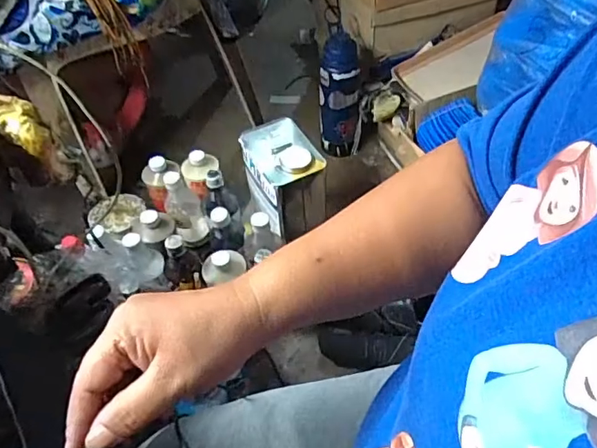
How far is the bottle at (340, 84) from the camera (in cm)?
112.6
